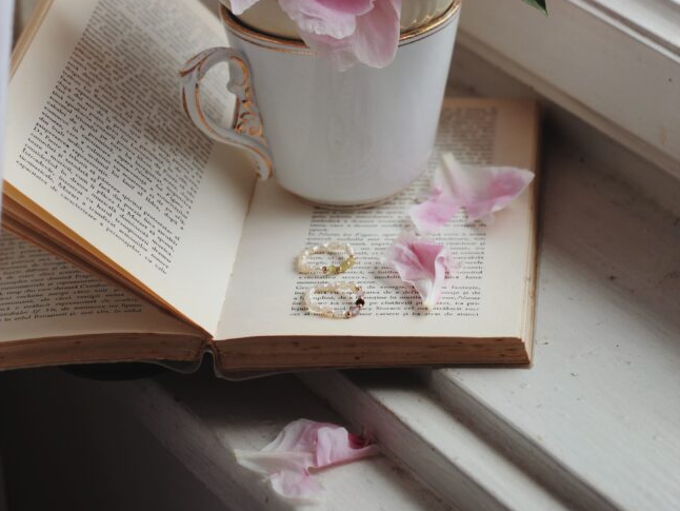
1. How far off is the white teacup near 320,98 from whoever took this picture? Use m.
Around 0.744m.
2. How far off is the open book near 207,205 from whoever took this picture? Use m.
Around 0.771m.
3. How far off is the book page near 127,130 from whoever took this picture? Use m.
Around 0.768m.
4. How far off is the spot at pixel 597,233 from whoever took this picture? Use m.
Around 0.790m.
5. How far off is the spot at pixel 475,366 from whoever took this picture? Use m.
Around 0.722m.
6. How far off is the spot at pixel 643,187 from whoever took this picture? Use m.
Around 0.813m.
